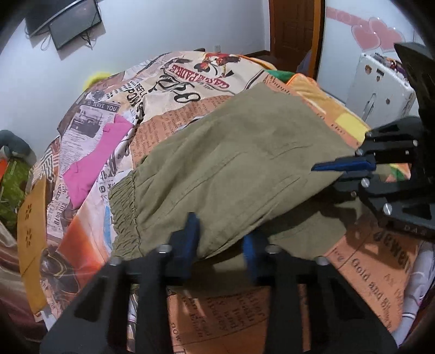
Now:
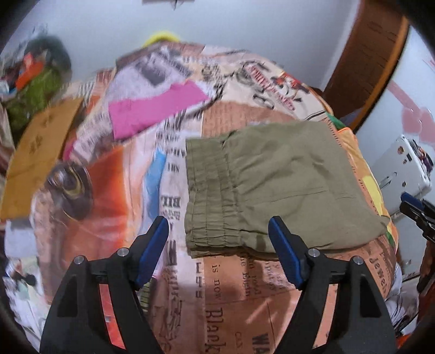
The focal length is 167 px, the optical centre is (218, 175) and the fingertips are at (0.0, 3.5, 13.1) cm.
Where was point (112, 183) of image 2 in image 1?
[84, 251]
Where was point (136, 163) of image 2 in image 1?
[95, 224]
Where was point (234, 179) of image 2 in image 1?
[136, 210]
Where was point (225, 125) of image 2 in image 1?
[153, 147]
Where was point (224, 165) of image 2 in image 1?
[132, 197]
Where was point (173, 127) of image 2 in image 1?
[111, 173]
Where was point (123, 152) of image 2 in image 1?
[80, 220]
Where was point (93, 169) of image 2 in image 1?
[62, 247]
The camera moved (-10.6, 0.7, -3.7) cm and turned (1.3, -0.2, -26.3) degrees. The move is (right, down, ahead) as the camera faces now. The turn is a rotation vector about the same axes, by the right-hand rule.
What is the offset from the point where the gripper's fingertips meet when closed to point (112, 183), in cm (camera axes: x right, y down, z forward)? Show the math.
In image 1: (84, 251)
Lens distortion: too large to triangulate
Depth by eye ≈ 24.7 cm
Right of the camera ≈ -18.3 cm
Down from the camera ≈ 1.3 cm
Offset = (right, down, depth) - fingertips = (-18.3, 1.3, 24.7) - (0.0, 3.5, 13.1) = (-18.3, -2.2, 11.6) cm
Between the fingers? no
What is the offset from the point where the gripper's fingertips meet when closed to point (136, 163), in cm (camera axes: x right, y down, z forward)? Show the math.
In image 1: (95, 224)
Lens distortion: too large to triangulate
Depth by eye ≈ 28.7 cm
Right of the camera ≈ -15.4 cm
Down from the camera ≈ -2.3 cm
Offset = (right, down, depth) - fingertips = (-15.4, -2.3, 28.7) - (0.0, 3.5, 13.1) = (-15.4, -5.8, 15.6) cm
Between the fingers? no
